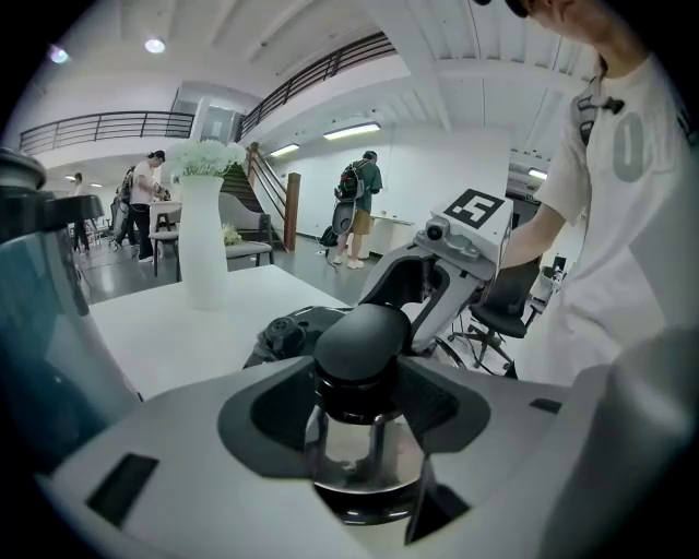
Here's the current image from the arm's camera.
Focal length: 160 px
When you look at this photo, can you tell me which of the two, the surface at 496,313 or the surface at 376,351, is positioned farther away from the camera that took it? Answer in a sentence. The surface at 496,313 is more distant.
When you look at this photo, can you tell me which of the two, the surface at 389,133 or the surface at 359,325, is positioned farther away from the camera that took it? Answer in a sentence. The surface at 389,133 is more distant.
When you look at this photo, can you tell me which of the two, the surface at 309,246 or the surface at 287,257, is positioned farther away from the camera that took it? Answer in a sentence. The surface at 309,246 is more distant.
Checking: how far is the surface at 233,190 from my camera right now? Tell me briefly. Estimated at 2.71 m.
